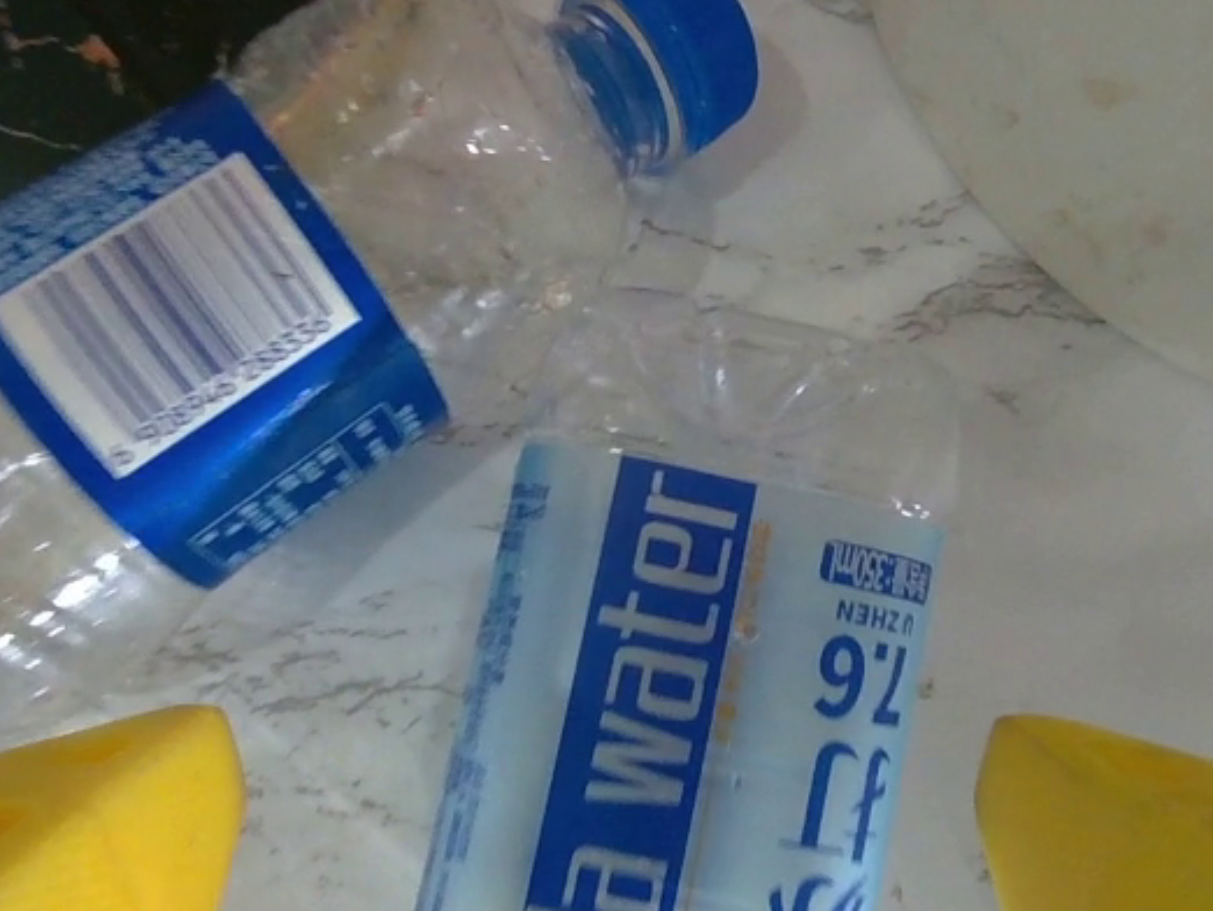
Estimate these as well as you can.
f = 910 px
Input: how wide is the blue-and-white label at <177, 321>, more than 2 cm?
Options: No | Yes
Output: Yes
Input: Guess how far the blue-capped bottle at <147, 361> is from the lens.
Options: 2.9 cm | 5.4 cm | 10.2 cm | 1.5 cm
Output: 10.2 cm
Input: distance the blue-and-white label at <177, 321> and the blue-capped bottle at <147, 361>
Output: 0.6 cm
